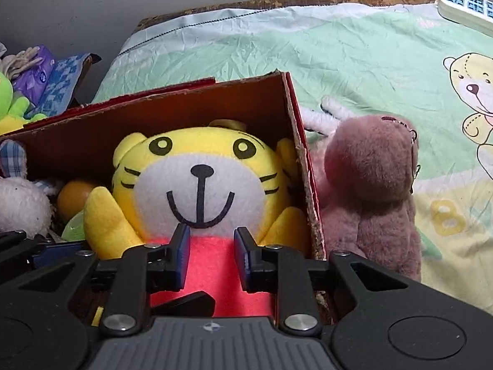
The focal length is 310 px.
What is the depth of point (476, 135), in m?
0.27
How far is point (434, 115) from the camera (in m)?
0.30
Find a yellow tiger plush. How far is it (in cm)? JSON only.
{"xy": [214, 180], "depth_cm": 17.5}
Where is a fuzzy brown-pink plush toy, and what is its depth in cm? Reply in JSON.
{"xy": [364, 168], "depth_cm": 16.0}
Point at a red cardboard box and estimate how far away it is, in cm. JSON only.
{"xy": [76, 144], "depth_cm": 26.0}
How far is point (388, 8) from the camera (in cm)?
42.1
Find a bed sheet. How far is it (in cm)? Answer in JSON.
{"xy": [473, 93], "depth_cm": 29.6}
